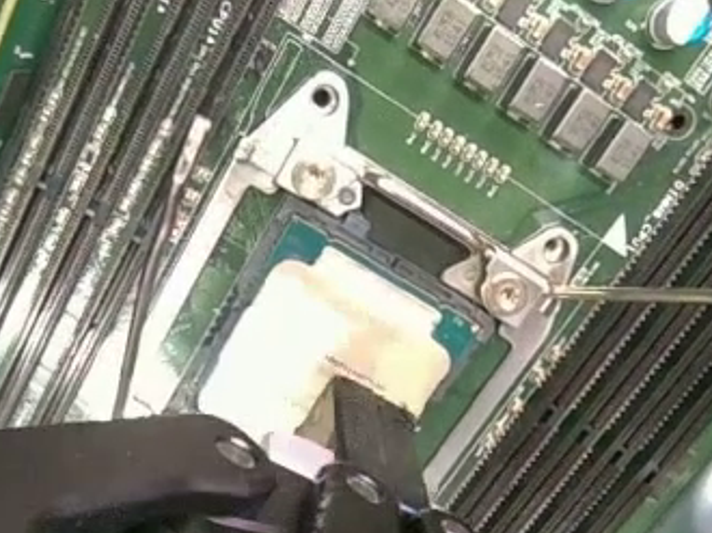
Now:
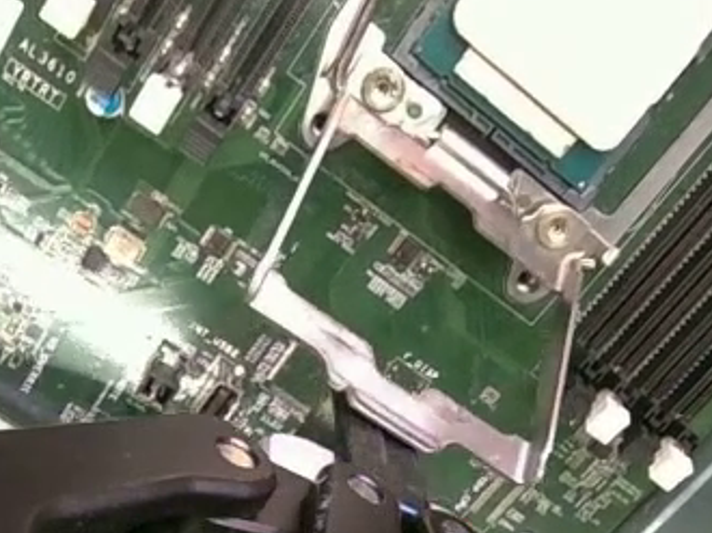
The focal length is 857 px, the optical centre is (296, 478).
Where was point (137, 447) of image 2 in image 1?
on the gripper
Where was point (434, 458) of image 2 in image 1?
out of view
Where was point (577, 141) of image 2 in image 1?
hidden
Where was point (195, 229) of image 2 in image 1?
out of view
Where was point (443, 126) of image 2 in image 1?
hidden
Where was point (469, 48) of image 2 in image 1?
hidden
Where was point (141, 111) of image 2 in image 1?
out of view
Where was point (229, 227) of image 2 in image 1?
out of view
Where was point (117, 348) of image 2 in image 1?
out of view
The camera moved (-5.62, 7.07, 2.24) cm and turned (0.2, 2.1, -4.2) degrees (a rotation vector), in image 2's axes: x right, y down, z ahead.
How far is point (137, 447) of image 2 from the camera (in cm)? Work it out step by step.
In image 1: it moves with the camera, so can't triangulate
Estimated depth ≈ 10.6 cm
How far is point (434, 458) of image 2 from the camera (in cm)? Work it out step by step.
In image 1: out of view, so can't triangulate
Estimated depth ≈ 21.1 cm
